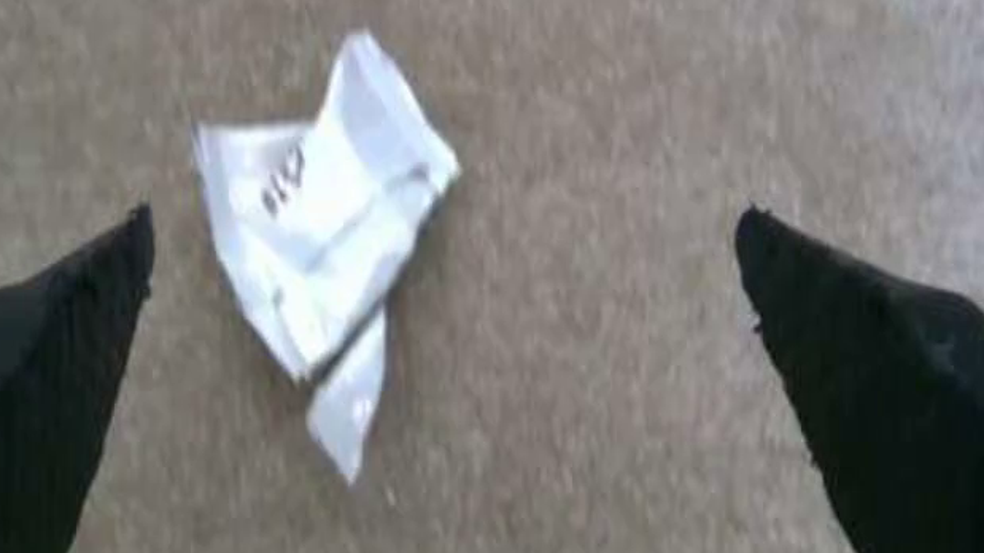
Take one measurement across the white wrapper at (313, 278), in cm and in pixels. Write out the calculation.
Actual size: about 5.9 cm
Opposite edges: (246, 317), (428, 213)
Size in the image = sqrt((428 - 246)^2 + (317 - 213)^2) = 210 px
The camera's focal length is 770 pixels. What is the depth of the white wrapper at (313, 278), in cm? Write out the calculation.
Distance = focal length * actual size / size in the image = 770 * 5.9 / 210 = 21.6 cm
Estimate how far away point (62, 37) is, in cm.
27.5
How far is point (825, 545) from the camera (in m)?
0.207
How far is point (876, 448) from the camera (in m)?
0.095
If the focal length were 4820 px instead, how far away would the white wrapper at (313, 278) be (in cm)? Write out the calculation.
Distance = focal length * actual size / size in the image = 4820 * 5.9 / 210 = 135.4 cm
